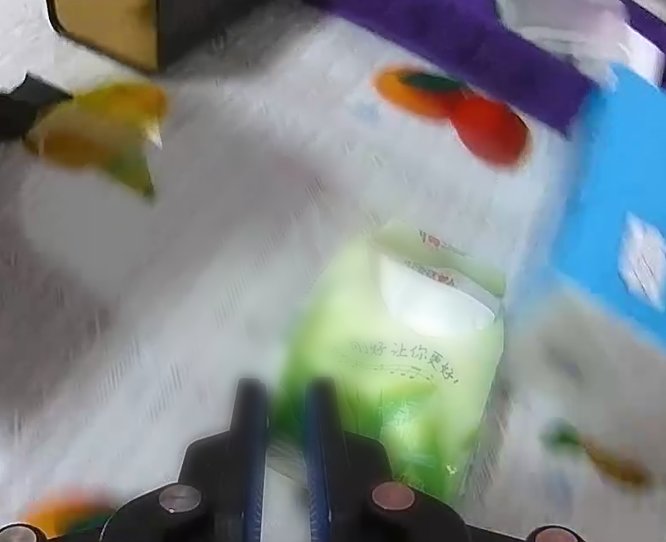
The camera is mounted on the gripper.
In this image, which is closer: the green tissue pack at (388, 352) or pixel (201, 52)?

the green tissue pack at (388, 352)

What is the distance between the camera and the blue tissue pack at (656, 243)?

0.141 m

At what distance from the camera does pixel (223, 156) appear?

0.201 m

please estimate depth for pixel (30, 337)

0.142 m

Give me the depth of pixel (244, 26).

0.254 m

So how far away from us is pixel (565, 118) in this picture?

0.253 m

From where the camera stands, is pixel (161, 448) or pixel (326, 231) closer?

pixel (161, 448)

